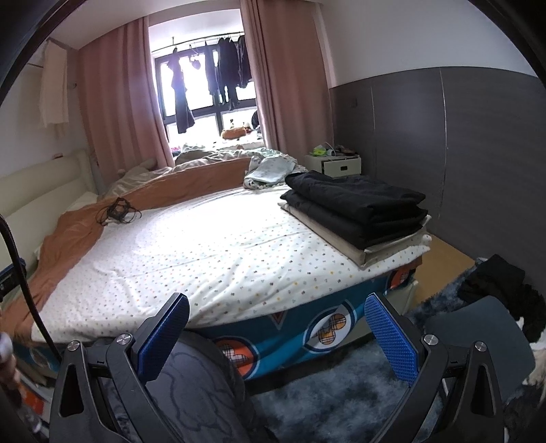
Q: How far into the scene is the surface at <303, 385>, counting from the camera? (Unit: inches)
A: It's roughly 21.4 inches from the lens.
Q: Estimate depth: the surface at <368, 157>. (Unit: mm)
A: The surface at <368, 157> sits about 1618 millimeters away.
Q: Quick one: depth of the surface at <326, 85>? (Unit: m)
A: Looks like 1.699 meters.
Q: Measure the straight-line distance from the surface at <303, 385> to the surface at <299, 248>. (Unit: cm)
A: Roughly 45.5 centimeters in a straight line.
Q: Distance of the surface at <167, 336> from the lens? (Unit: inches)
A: The surface at <167, 336> sits about 3.2 inches away.
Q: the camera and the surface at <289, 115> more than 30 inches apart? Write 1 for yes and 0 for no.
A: 1
